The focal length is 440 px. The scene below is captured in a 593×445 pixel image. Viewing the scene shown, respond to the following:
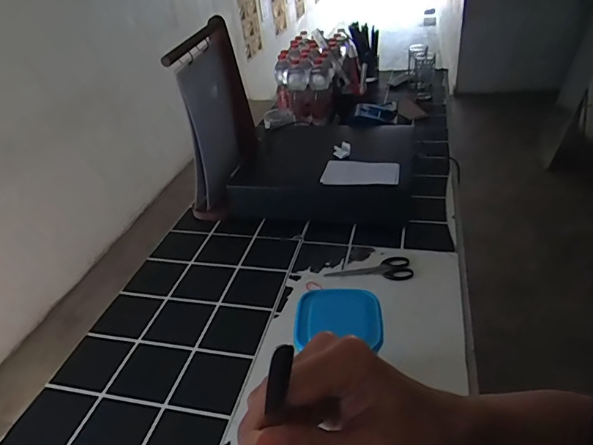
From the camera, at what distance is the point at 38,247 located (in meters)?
2.160

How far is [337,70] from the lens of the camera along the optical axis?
4.125ft

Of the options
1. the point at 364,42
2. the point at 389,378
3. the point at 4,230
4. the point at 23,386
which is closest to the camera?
the point at 389,378

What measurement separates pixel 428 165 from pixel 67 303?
191.8 centimetres

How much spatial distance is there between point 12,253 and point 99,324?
1635 mm

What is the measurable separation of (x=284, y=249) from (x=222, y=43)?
1.471ft

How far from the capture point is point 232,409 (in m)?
0.595

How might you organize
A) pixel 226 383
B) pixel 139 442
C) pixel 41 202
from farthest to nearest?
pixel 41 202 > pixel 226 383 > pixel 139 442

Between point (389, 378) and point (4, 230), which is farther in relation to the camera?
point (4, 230)

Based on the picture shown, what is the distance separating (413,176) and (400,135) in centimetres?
10.9

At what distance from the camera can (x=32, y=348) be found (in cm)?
197.2

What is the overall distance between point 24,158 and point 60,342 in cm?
92.3

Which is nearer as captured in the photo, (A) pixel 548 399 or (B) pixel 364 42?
(A) pixel 548 399

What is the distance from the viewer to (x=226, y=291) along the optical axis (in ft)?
2.593

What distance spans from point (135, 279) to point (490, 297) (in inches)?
59.80

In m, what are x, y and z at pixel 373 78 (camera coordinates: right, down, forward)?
(0.263, -0.490, 1.510)

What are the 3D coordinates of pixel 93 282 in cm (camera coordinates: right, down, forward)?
(-105.5, 31.0, 230.0)

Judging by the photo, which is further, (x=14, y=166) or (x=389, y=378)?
(x=14, y=166)

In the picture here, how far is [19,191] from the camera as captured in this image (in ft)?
6.970

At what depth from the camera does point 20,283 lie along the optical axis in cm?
208.9

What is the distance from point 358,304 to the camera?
527 millimetres

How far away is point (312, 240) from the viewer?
0.879 m

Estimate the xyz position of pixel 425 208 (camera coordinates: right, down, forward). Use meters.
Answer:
(0.261, -0.027, 0.894)
